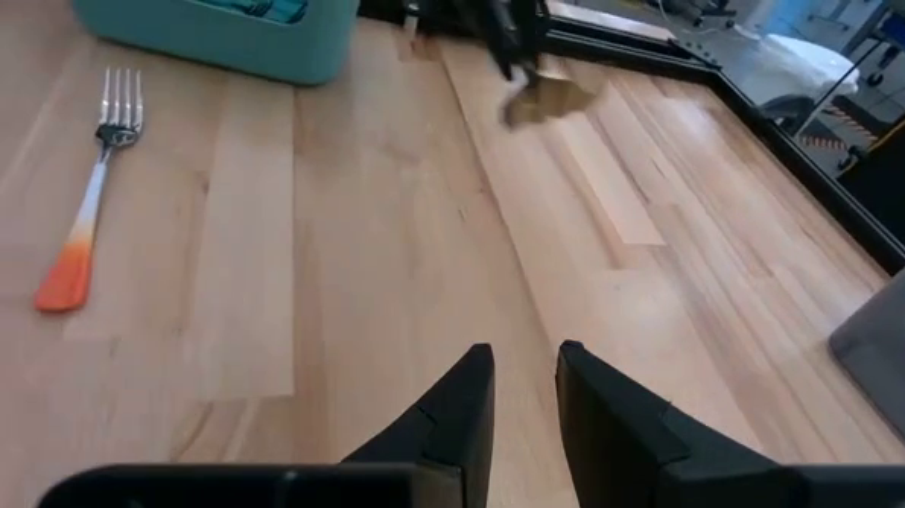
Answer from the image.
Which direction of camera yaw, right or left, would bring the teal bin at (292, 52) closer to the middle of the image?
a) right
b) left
b)
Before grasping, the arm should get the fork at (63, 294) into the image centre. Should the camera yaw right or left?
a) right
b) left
b)
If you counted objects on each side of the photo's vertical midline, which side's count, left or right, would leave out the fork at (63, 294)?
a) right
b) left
a)
